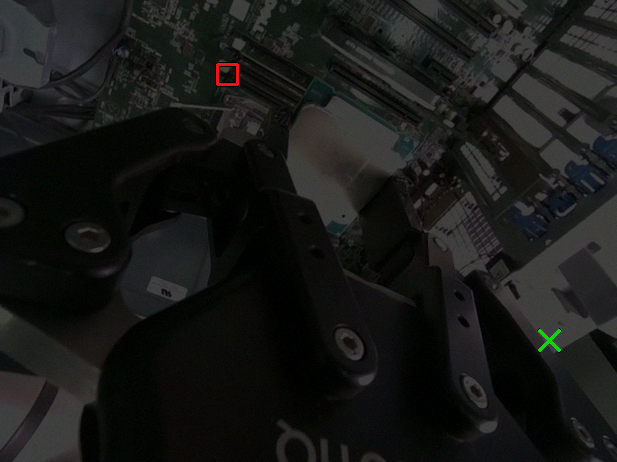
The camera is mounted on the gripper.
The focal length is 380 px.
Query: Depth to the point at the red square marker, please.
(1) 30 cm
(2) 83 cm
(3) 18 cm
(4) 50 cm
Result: 1
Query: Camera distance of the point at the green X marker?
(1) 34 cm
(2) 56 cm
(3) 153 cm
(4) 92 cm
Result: 2
